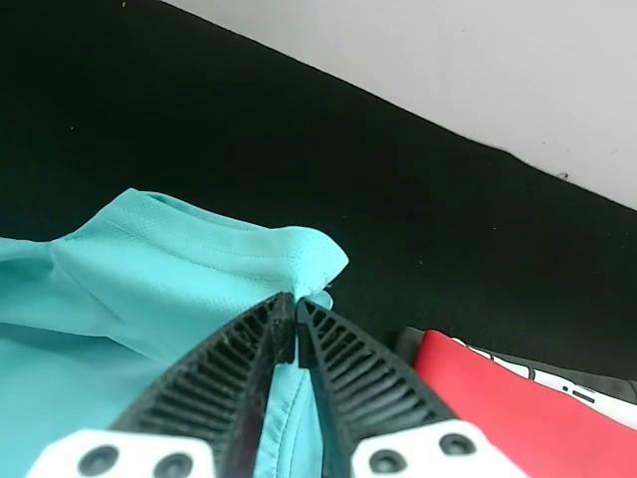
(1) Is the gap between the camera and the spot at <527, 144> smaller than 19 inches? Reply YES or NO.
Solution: YES.
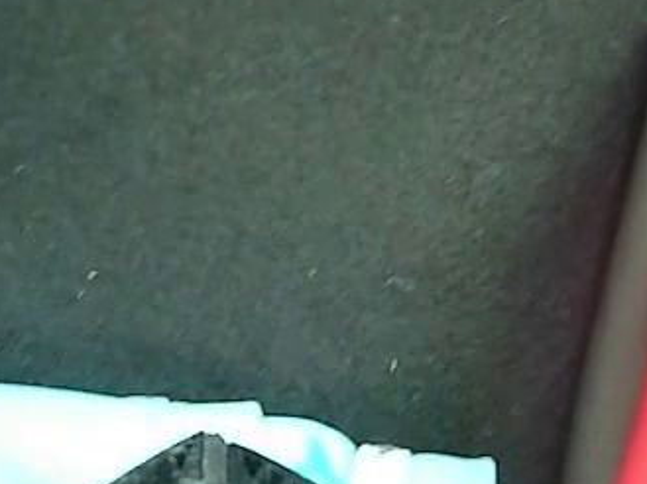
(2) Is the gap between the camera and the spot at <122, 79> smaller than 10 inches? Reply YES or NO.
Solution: YES.
